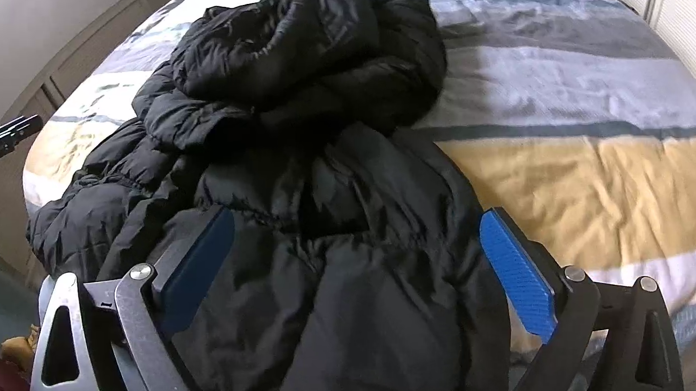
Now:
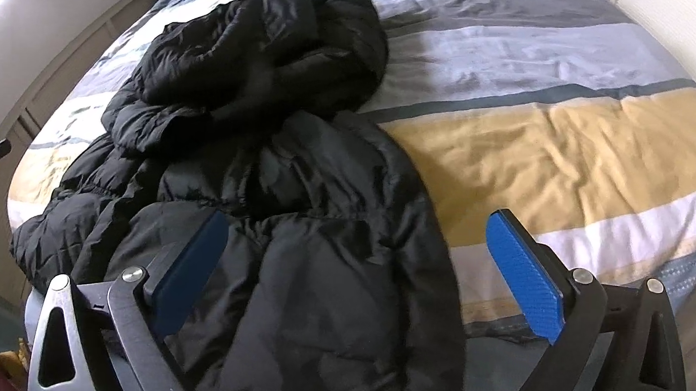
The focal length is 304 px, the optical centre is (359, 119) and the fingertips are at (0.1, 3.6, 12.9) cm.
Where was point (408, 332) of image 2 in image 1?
[468, 373]
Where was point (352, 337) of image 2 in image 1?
[418, 380]
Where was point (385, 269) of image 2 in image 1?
[451, 312]
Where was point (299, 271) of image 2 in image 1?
[362, 307]
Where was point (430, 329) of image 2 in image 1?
[489, 371]
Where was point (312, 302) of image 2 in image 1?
[376, 342]
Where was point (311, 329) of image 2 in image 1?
[375, 369]
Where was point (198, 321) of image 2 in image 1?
[247, 350]
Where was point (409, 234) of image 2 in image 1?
[471, 271]
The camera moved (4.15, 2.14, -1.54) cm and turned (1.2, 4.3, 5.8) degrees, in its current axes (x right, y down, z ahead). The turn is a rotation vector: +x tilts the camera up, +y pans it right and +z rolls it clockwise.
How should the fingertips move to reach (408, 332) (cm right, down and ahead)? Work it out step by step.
Same point in image 1: (468, 373)
Lens distortion: too large to triangulate
Estimated depth ≈ 14.4 cm
Right of the camera ≈ 2.9 cm
Down from the camera ≈ 12.4 cm
Offset = (right, down, depth) − fingertips = (2.9, 12.4, 14.4) − (0.1, 3.6, 12.9) = (2.8, 8.8, 1.5) cm
Is that point where the fingertips would close? no
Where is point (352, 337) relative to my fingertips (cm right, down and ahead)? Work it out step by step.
Same point in image 1: (418, 380)
Lens distortion: too large to triangulate
Estimated depth ≈ 14.2 cm
Right of the camera ≈ -0.4 cm
Down from the camera ≈ 12.6 cm
Offset = (right, down, depth) − fingertips = (-0.4, 12.6, 14.2) − (0.1, 3.6, 12.9) = (-0.5, 9.0, 1.3) cm
Is that point where the fingertips would close? no
